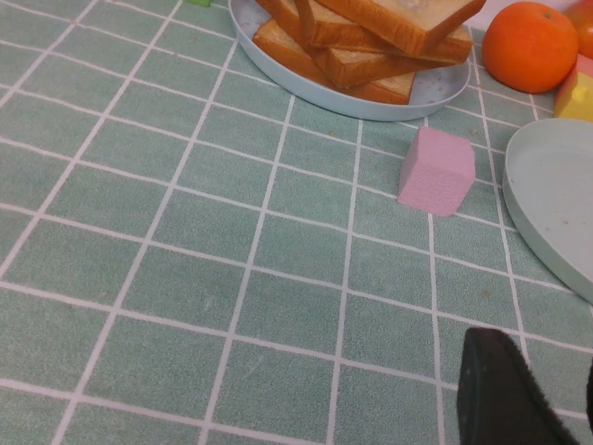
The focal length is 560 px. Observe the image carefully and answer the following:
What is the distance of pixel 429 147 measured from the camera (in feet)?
1.023

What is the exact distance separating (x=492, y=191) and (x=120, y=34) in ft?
0.896

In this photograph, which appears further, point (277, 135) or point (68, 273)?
point (277, 135)

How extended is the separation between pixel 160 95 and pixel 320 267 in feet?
0.520

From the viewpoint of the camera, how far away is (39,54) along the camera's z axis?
0.362 meters

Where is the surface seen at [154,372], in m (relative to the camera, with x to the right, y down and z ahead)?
(-0.058, 0.061, 0.231)

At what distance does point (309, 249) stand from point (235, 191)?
0.055 metres

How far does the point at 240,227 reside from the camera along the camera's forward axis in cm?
29.8

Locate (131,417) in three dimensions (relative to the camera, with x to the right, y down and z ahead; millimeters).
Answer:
(-62, 74, 217)

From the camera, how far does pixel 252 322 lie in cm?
25.9

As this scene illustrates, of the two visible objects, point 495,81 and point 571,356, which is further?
point 495,81

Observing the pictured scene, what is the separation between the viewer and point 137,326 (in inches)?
9.66

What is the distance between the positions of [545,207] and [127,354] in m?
0.269

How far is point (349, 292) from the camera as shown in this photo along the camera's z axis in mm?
283

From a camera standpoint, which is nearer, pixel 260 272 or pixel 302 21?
pixel 260 272

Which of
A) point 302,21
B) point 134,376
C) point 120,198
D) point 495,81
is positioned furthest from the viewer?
point 495,81

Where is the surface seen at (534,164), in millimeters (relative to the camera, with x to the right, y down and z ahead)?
(169, -41, 388)

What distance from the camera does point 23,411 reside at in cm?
20.9

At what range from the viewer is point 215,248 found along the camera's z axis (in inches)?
11.20

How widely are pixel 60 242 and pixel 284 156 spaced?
0.137 metres

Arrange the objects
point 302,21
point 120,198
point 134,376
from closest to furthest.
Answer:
1. point 134,376
2. point 120,198
3. point 302,21

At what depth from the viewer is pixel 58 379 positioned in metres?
0.221

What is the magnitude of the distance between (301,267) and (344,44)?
0.160m
